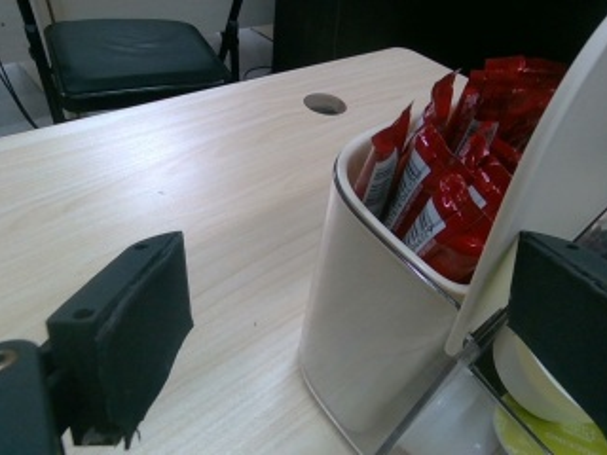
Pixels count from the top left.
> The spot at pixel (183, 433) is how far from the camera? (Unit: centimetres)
Somewhere near 20.6 centimeters.
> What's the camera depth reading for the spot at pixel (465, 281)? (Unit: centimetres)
It's about 12.1 centimeters away.
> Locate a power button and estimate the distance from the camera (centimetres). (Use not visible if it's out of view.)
not visible
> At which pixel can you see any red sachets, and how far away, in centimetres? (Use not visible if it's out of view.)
(444, 181), 11.9 centimeters
